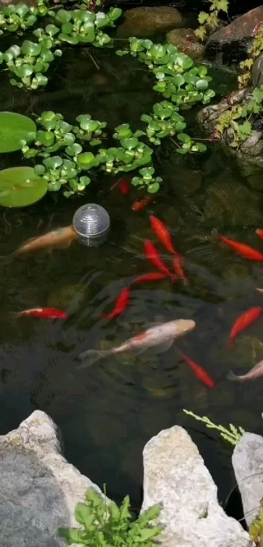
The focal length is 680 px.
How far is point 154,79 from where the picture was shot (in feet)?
22.7

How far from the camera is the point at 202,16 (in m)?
7.37

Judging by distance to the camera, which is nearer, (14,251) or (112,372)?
(112,372)

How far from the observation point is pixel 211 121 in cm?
627

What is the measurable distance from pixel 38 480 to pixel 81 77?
4698 mm

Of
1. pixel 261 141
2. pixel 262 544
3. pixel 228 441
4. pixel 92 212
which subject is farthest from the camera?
pixel 261 141

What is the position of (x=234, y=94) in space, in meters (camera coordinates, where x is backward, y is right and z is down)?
(-6.32, 0.96, -1.66)

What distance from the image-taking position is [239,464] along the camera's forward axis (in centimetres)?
352

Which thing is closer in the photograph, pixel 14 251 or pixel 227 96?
pixel 14 251

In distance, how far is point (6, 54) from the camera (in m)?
6.75

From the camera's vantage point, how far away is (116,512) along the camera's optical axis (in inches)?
123

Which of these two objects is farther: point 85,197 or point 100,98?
point 100,98

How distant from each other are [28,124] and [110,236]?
1456 mm

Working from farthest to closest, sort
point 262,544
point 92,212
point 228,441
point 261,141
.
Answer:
point 261,141 → point 92,212 → point 228,441 → point 262,544

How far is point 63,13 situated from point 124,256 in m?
3.40

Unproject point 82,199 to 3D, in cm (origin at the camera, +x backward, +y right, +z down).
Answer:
(-559, -40, -61)

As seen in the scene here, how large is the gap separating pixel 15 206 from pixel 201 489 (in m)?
2.86

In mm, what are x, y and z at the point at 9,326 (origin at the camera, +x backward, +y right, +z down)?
(-4680, -841, 369)

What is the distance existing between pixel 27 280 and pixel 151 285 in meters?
0.91

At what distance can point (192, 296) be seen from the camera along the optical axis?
488cm

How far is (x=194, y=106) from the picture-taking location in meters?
6.58

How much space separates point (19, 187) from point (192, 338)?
6.37 feet

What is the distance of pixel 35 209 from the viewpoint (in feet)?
18.1
